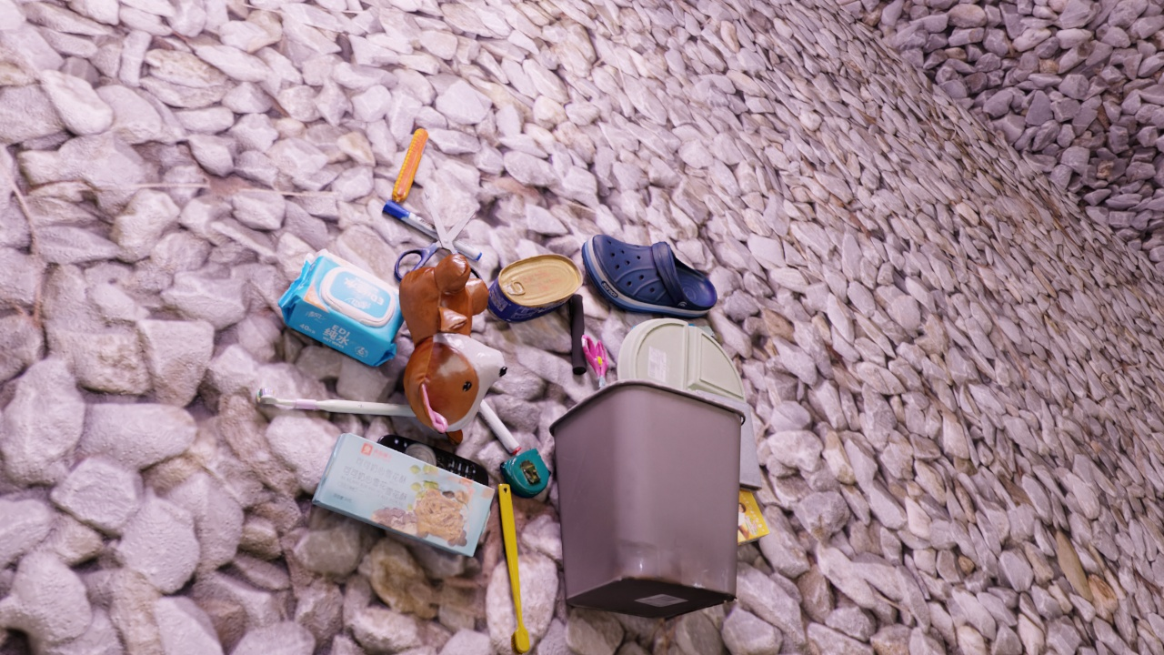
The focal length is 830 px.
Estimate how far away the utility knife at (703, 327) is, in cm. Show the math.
Edge pixels: (634, 325), (713, 331)
Physical span across the line of sight ≈ 12.3 cm
Apparent span = √((713 - 634)² + (331 - 325)²) = 79 px
Distance from the camera = focal length × physical span / apparent span = 830 × 12.3 / 79 = 129.2 cm
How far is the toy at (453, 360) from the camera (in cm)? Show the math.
Edge pixels: (416, 268), (458, 443)
Physical span across the line of sight ≈ 20.3 cm
Apparent span = √((458 - 416)² + (443 - 268)²) = 180 px
Distance from the camera = focal length × physical span / apparent span = 830 × 20.3 / 180 = 93.6 cm
